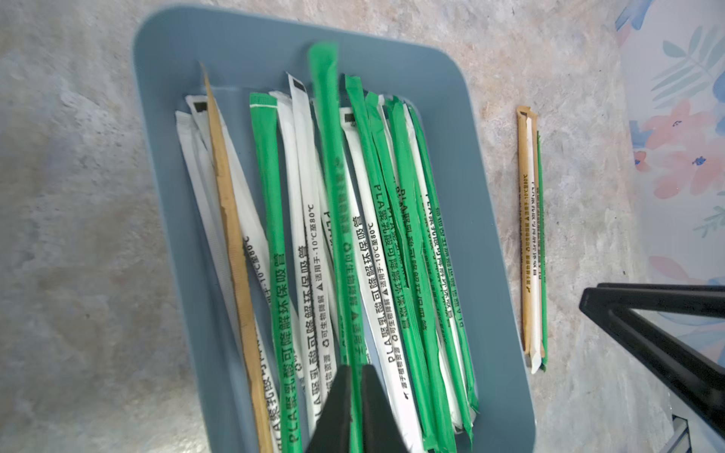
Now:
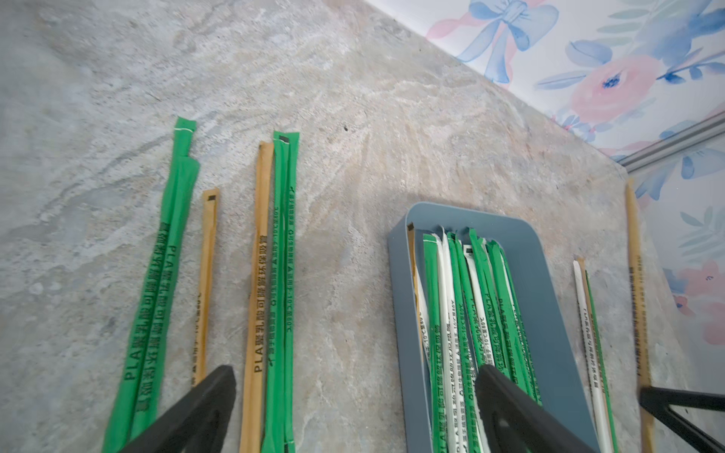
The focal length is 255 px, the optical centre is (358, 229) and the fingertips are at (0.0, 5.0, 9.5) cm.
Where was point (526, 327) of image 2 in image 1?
[445, 222]
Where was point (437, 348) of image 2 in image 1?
[280, 290]
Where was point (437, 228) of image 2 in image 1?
[283, 81]
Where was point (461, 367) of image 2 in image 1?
[328, 305]
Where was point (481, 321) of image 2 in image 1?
[369, 228]
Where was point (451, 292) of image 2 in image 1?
[309, 193]
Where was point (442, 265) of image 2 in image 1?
[289, 148]
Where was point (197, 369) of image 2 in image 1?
out of view
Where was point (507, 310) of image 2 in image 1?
[412, 205]
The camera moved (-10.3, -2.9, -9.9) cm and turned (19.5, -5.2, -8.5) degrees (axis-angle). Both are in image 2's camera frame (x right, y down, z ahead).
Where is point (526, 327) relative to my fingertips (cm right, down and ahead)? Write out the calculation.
Match in image 1: (445, 222)
Lens distortion: small
With the camera's turn undone = (445, 222) rotated by (-19.5, 5.2, 8.5) degrees = (471, 329)
Parallax in x = 471 - 526 = -55 px
Pixels from centre = 471 - 358 = 113 px
Depth = (focal length · move right - pixels from centre · move ahead) / parallax = (255 · (-10.3) - 113 · (-9.9)) / (-55) = (-2626.5 - (-1118.7)) / (-55) = -1507.8 / (-55) = 27.4 cm
Right of the camera ≈ 18.1 cm
Down from the camera ≈ 9.9 cm
Offset = (right, down, depth) - fingertips = (18.1, 9.9, 27.4) - (0.0, 5.0, 9.5) = (18.1, 4.9, 17.9) cm
Between the fingers? no
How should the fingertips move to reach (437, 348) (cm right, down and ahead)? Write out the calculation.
Match in image 1: (280, 290)
Lens distortion: small
With the camera's turn undone = (280, 290) rotated by (-19.5, 5.2, 8.5) degrees = (279, 378)
Parallax in x = 279 - 437 = -158 px
Pixels from centre = 279 - 358 = -79 px
Depth = (focal length · move right - pixels from centre · move ahead) / parallax = (255 · (-10.3) - (-79) · (-9.9)) / (-158) = (-2626.5 - 782.1) / (-158) = -3408.6 / (-158) = 21.6 cm
Right of the camera ≈ 6.7 cm
Down from the camera ≈ 9.5 cm
Offset = (right, down, depth) - fingertips = (6.7, 9.5, 21.6) - (0.0, 5.0, 9.5) = (6.7, 4.5, 12.1) cm
Between the fingers? no
